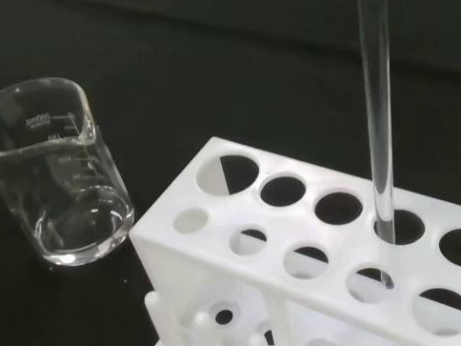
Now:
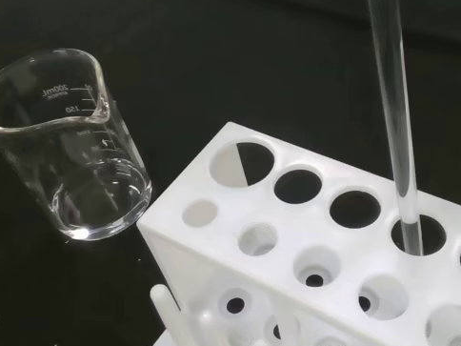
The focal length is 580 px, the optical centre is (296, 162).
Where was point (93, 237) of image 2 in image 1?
[78, 262]
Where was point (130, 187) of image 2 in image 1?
[112, 213]
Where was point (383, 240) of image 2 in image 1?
[366, 233]
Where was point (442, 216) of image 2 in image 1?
[419, 209]
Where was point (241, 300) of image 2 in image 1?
[229, 312]
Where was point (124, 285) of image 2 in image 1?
[111, 306]
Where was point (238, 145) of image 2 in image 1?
[222, 159]
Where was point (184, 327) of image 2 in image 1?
[177, 336]
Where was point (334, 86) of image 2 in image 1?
[307, 109]
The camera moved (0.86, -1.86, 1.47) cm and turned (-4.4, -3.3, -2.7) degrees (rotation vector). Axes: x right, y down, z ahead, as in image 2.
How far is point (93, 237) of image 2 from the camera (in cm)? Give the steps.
In image 1: (78, 262)
Lens distortion: small
Without the rotation = (78, 262) rotated by (4.4, 3.3, 2.7) degrees = (114, 206)
Shift in y = 206 - 237 = -31 px
Pixels from centre = 206 - 162 = 44 px
Depth = (focal length × move down - pixels from centre × move ahead) / shift = (580 × (-1.86) - 44 × 1.47) / (-31) = (-1078.8 - 64.68) / (-31) = -1143.48 / (-31) = 36.9 cm
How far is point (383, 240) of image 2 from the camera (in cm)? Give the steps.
In image 1: (366, 233)
Lens distortion: small
Without the rotation = (366, 233) rotated by (4.4, 3.3, 2.7) degrees = (397, 193)
Shift in y = 193 - 240 = -47 px
Pixels from centre = 193 - 162 = 31 px
Depth = (focal length × move down - pixels from centre × move ahead) / shift = (580 × (-1.86) - 31 × 1.47) / (-47) = (-1078.8 - 45.57) / (-47) = -1124.37 / (-47) = 23.9 cm
